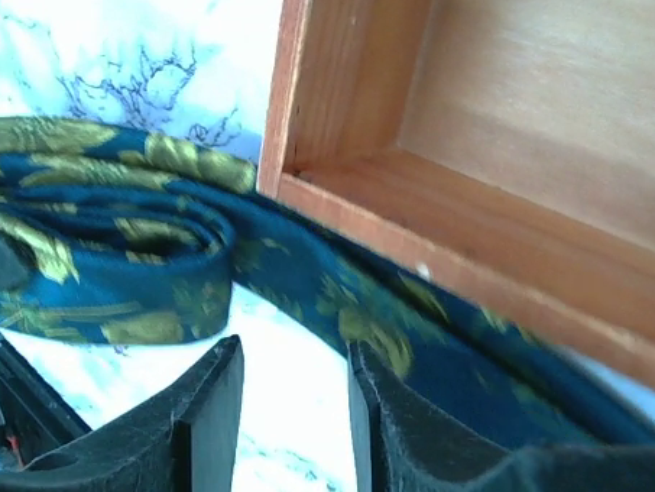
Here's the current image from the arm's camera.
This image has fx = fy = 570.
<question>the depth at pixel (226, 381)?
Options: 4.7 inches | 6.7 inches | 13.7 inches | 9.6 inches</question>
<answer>4.7 inches</answer>
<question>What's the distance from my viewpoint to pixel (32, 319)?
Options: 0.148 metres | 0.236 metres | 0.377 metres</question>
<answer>0.148 metres</answer>
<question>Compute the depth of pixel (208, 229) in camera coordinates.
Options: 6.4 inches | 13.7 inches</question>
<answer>6.4 inches</answer>
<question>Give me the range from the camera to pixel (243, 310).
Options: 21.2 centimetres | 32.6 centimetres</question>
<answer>21.2 centimetres</answer>
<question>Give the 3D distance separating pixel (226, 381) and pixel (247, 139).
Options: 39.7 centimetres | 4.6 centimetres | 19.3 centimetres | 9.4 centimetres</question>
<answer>9.4 centimetres</answer>
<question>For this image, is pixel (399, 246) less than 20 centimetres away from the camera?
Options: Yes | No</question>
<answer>Yes</answer>
